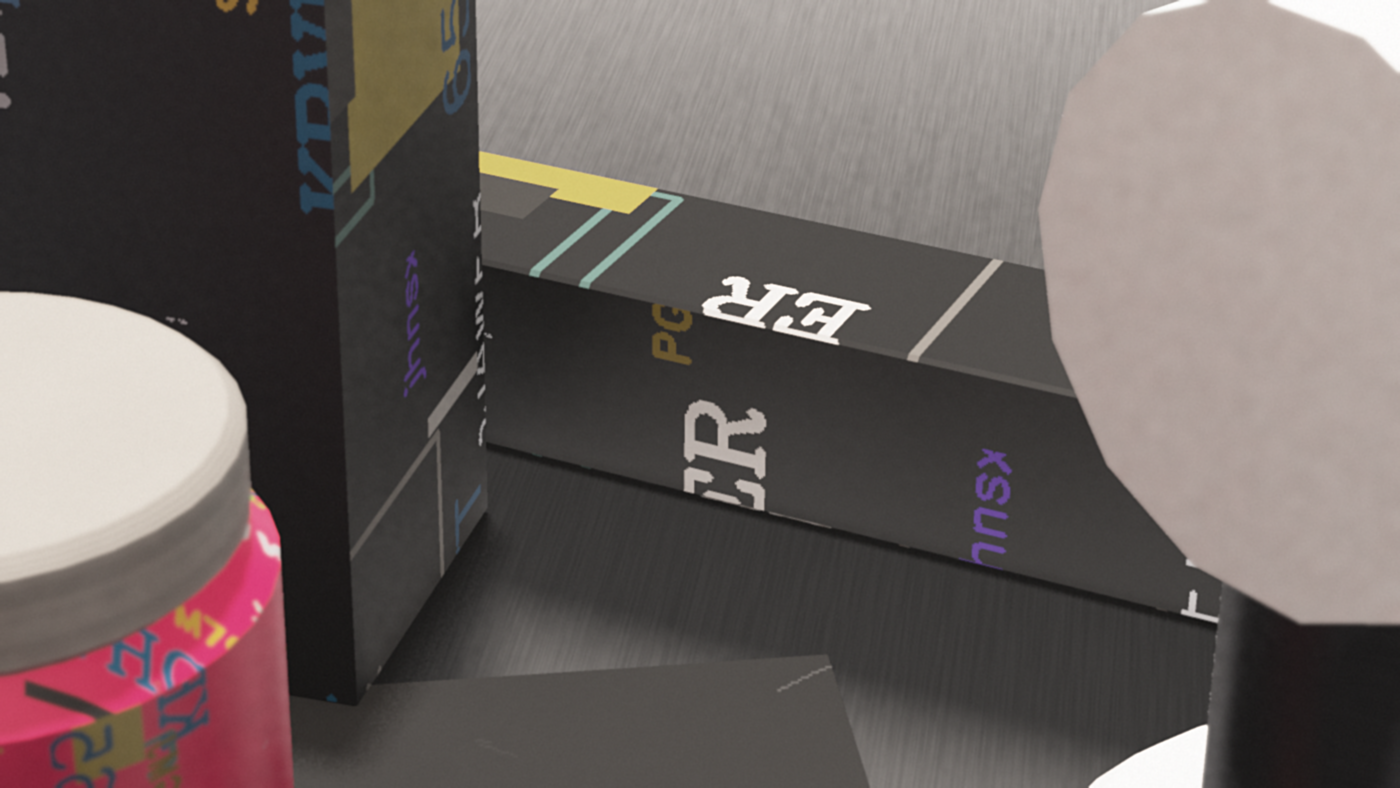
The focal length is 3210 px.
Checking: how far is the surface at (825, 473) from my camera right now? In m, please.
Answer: 0.556 m
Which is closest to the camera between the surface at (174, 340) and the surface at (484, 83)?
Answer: the surface at (174, 340)
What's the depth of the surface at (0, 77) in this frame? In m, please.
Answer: 0.473 m
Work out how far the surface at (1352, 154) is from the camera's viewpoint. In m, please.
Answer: 0.331 m
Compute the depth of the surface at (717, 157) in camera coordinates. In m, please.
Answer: 0.699 m
